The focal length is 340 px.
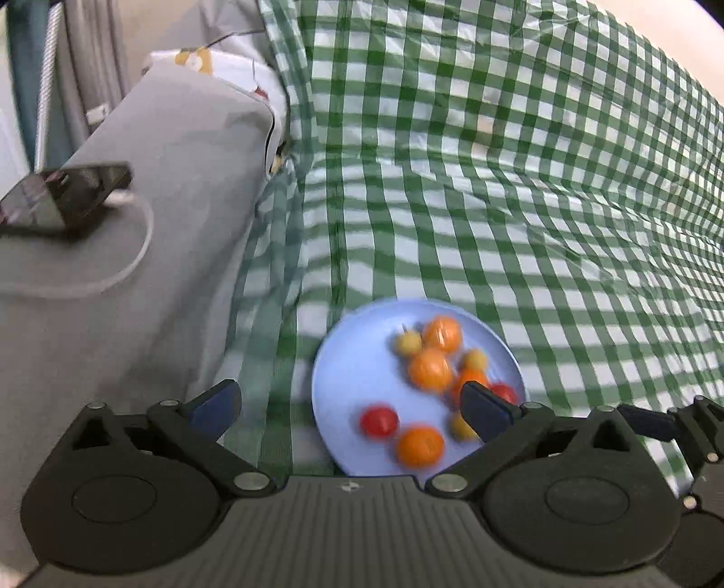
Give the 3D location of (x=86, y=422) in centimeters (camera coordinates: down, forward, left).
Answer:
(3.4, 6.9, 7.6)

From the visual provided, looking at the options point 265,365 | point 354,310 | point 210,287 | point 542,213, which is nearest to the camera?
point 265,365

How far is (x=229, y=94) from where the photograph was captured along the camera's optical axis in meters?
0.334

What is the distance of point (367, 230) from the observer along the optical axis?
1.340ft

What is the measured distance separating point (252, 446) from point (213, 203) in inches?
8.38

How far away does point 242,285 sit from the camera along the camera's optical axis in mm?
337

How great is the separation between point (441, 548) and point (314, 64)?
590 mm

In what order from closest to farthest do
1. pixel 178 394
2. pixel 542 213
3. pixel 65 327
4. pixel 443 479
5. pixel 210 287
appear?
pixel 443 479 → pixel 65 327 → pixel 178 394 → pixel 210 287 → pixel 542 213

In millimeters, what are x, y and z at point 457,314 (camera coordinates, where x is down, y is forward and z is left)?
(12, 330, -105)

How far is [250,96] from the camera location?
363 millimetres

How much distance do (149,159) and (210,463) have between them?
26.6cm

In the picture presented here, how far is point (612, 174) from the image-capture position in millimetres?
555

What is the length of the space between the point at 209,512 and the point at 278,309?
0.863ft

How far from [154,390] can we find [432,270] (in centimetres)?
32.5

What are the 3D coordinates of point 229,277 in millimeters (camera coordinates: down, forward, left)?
(-26, 343, 132)

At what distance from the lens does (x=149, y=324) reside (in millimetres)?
190

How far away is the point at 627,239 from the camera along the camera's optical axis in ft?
1.654

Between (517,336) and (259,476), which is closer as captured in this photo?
(259,476)

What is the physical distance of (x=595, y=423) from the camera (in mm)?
72

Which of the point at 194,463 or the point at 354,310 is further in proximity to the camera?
the point at 354,310

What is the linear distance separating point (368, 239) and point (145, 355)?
280 millimetres

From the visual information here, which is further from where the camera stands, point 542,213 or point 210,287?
point 542,213

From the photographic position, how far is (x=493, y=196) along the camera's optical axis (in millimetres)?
507
